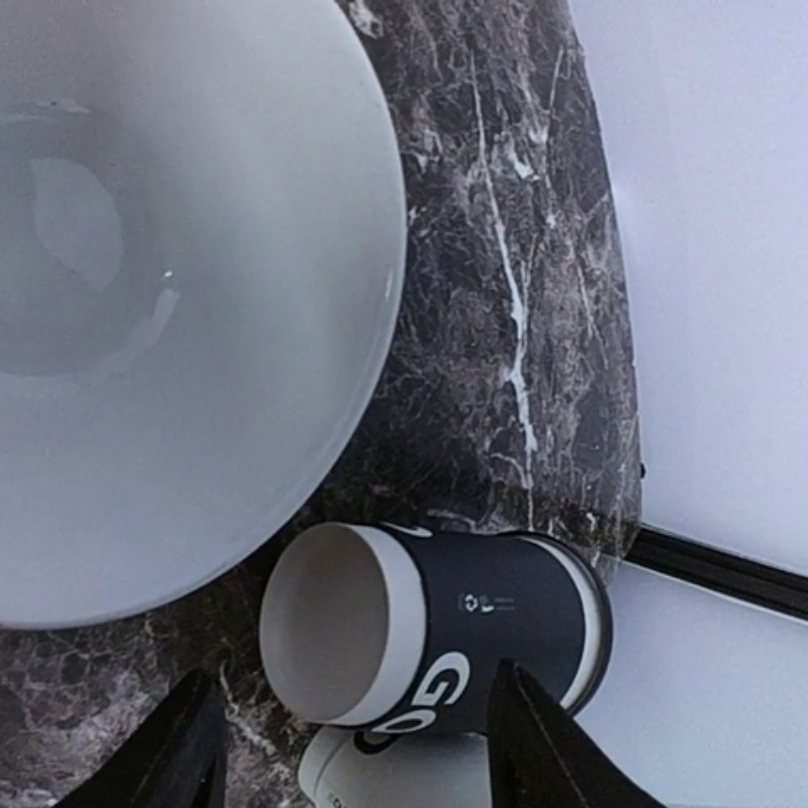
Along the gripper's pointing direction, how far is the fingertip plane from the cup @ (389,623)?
about 4.2 cm
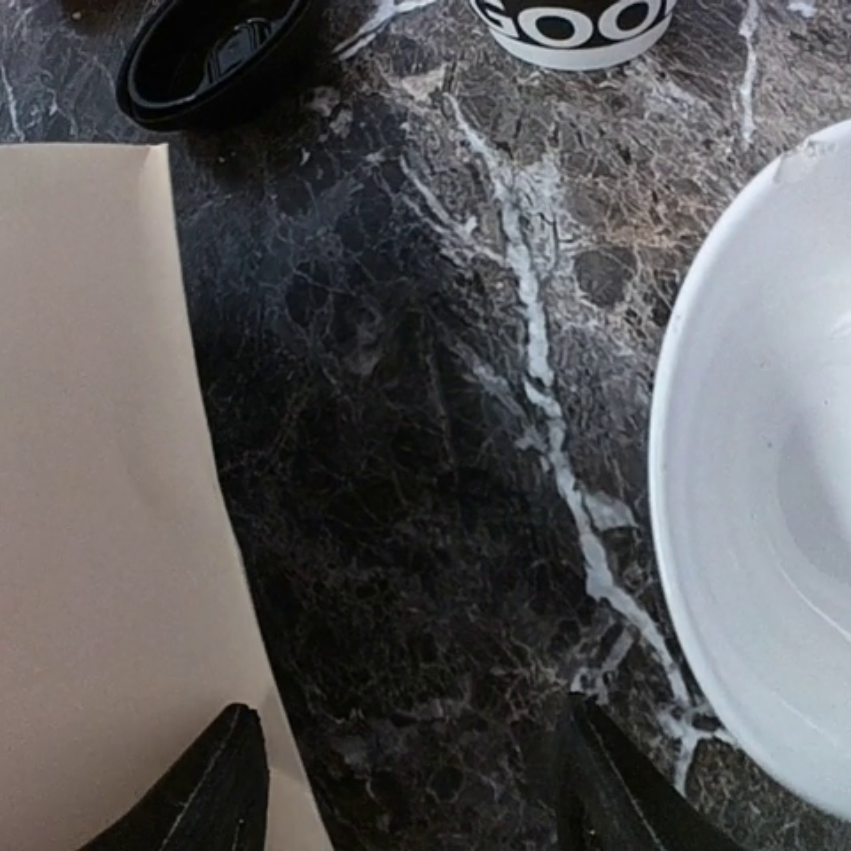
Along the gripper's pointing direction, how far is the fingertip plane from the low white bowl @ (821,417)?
about 4.2 cm
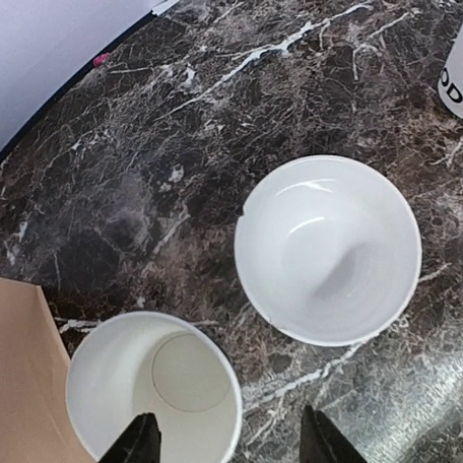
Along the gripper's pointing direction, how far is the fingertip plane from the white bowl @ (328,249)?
about 16.6 cm
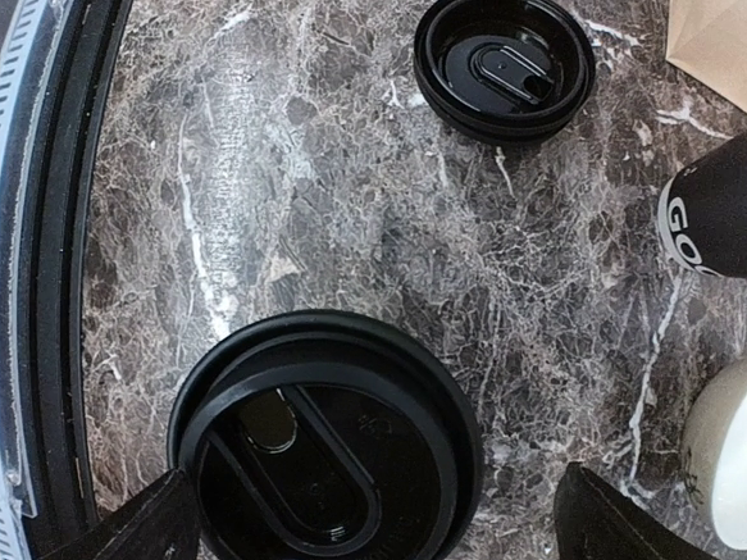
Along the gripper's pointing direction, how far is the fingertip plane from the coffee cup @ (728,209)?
about 8.8 cm
